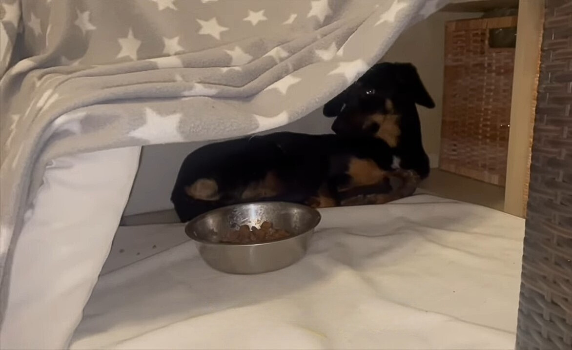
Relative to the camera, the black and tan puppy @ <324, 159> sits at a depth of 1342 millimetres.
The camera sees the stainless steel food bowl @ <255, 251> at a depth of 1072 millimetres.
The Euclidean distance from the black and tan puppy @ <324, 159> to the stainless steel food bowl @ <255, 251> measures 319 millimetres.
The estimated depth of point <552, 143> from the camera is 823 millimetres.
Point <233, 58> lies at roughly 1020 millimetres from the camera.
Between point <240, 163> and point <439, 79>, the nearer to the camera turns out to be point <240, 163>.
